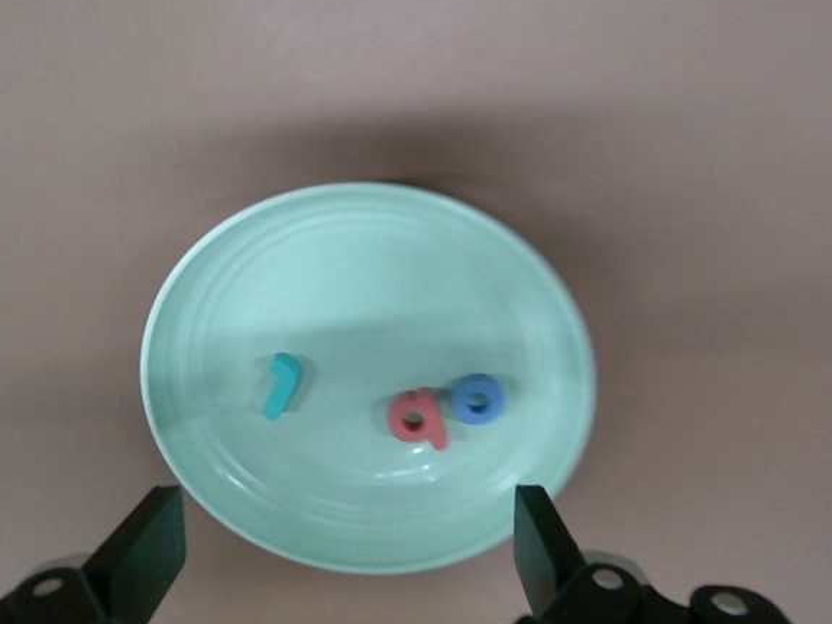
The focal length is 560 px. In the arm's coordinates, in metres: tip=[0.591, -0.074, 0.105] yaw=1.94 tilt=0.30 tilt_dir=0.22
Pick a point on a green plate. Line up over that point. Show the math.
Green plate: pixel (397, 290)
Spot straight below the gripper: (373, 335)
Offset right in the image ≈ 0.011 m
Offset up in the image ≈ 0.023 m
Image right, in the arm's axes = (cos(yaw), sin(yaw)) = (cos(1.94), sin(1.94)) = (-0.361, 0.933)
Image up, in the arm's axes = (-sin(yaw), cos(yaw)) = (-0.933, -0.361)
Move = offset right * image right + offset up * image up = 0.011 * (-0.361, 0.933) + 0.023 * (-0.933, -0.361) = (-0.025, 0.002) m
Goal = tip + move = (0.591, -0.074) + (-0.025, 0.002) = (0.566, -0.072) m
Distance to move = sqrt((-0.025)^2 + 0.002^2) = 0.025 m
Lined up before the move (within 0.02 m)? 0.025 >= 0.02, so no
